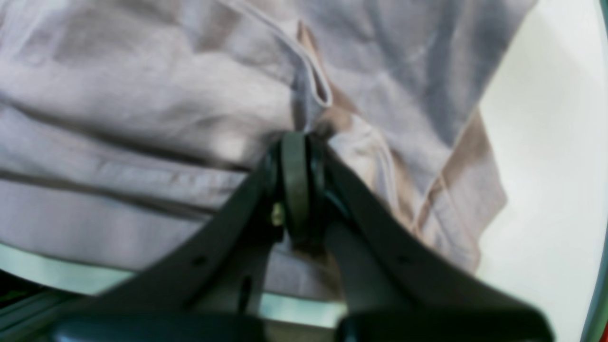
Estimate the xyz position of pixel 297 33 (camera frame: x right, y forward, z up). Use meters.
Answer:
(-0.003, 0.113, 0.060)

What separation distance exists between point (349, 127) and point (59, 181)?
0.458 feet

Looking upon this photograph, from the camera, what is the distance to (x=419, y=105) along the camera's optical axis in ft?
0.363

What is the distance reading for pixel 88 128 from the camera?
119mm

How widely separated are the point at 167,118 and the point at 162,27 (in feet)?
0.136

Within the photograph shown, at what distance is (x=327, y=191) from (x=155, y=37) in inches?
4.07

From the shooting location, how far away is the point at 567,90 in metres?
0.112

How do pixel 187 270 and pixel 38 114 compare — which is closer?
pixel 187 270

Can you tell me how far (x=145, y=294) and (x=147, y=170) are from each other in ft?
0.280

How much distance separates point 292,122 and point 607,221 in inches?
5.57

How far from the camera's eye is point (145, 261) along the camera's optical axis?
0.399 feet

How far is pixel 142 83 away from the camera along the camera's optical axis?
11.4 centimetres

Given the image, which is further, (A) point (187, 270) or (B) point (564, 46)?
(B) point (564, 46)

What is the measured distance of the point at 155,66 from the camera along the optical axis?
11.5 cm

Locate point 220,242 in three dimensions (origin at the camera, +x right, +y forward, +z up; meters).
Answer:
(-0.021, 0.064, -0.017)

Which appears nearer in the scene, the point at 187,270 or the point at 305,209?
the point at 187,270

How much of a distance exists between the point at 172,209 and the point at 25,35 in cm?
10.3

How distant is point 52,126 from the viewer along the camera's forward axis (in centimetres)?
12.0

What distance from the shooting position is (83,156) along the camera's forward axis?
0.121 m

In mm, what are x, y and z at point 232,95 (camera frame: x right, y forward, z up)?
(-32, 114, 33)

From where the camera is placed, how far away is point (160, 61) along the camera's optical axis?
115 mm
